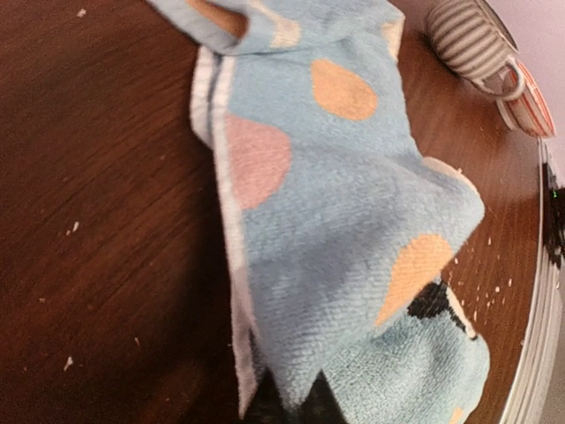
jaw alignment to the spotted blue towel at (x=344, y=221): right by 17 mm; up by 45 mm
the spotted blue towel forward offset from the jaw tips along the gripper's axis: 28 mm
